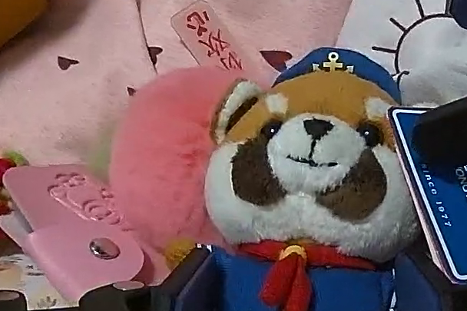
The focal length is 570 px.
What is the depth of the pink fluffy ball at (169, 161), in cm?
18.9
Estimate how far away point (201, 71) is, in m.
0.192
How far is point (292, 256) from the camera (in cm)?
12.9
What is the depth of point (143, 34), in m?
0.252
